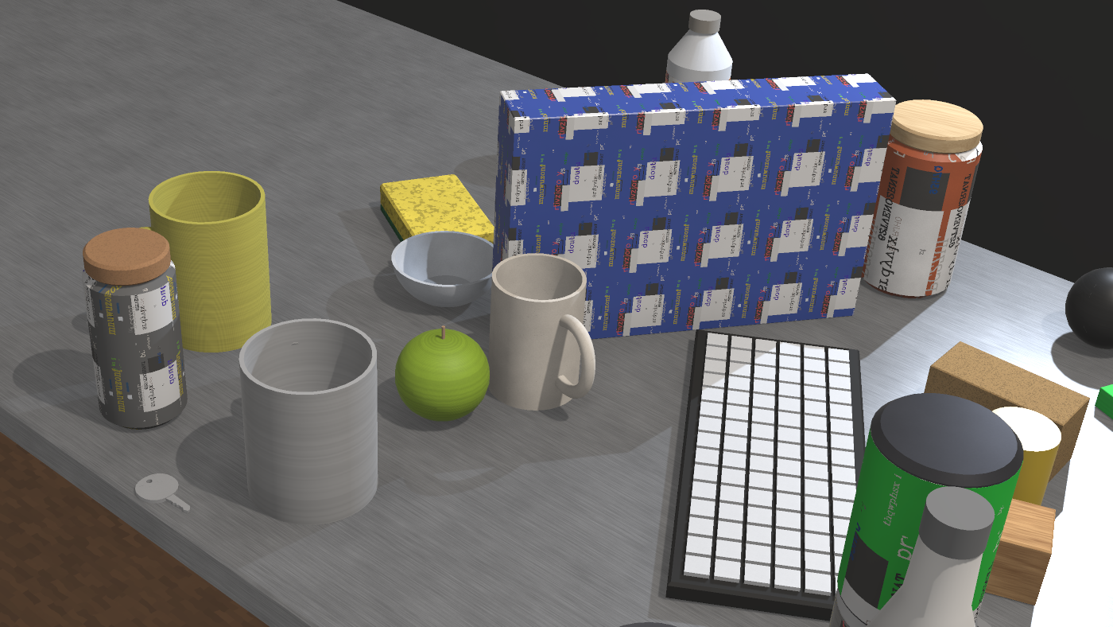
**Camera-to-box @ (x=696, y=196) range (inches)? Round it.**
44 inches.

**Camera-to-mug @ (x=311, y=431) range (inches)? Round it.**
36 inches.

**Camera-to-key @ (x=160, y=490) range (inches)? Round it.**
38 inches.

**Camera-to-spot at pixel (x=726, y=72) range (inches)? Round it.**
55 inches.

**Camera-to-spot at pixel (x=849, y=483) range (inches)? Round it.**
39 inches.

**Camera-to-spot at pixel (x=523, y=499) range (inches)? Round it.**
39 inches.

